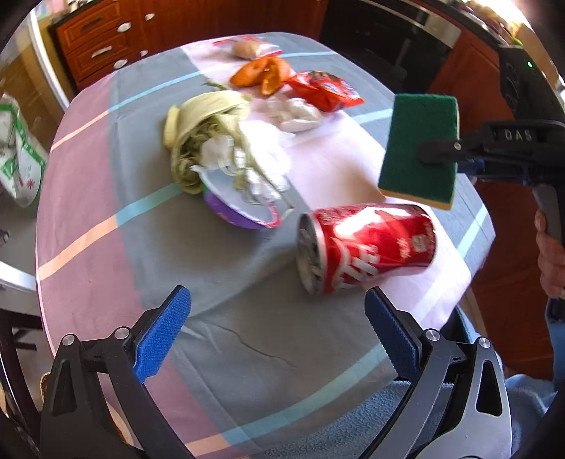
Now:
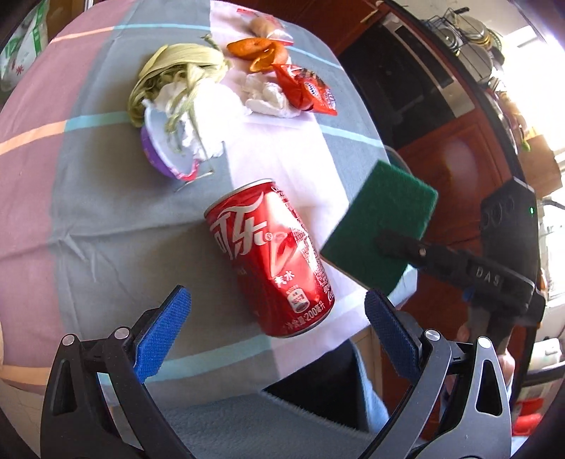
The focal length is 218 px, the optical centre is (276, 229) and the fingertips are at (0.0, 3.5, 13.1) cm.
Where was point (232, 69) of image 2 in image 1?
[252, 101]
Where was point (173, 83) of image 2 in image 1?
[212, 139]
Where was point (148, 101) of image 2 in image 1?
[197, 166]
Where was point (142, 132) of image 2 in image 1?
[208, 198]
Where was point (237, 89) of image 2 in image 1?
[266, 118]
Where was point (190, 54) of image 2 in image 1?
[209, 105]
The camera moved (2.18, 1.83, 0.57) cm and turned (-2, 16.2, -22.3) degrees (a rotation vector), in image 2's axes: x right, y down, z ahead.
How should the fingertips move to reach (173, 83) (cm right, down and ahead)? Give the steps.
Match in image 1: (212, 139)
Lens distortion: too large to triangulate
Depth by eye ~ 12.6 cm
Right of the camera ~ -7.9 cm
Down from the camera ~ -11.3 cm
From the fingertips = (right, down, depth) - fingertips = (-7.9, -11.3, 12.6) - (0.0, 3.5, 13.1) = (-7.9, -14.8, -0.5) cm
If I closed now, would that point be between the fingertips? no
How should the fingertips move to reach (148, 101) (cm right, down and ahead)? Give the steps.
Match in image 1: (197, 166)
Lens distortion: too large to triangulate
Depth by eye ~ 11.8 cm
Right of the camera ~ -9.3 cm
Down from the camera ~ -9.4 cm
From the fingertips = (right, down, depth) - fingertips = (-9.3, -9.4, 11.8) - (0.0, 3.5, 13.1) = (-9.3, -12.9, -1.3) cm
If I closed now, would that point be between the fingertips? no
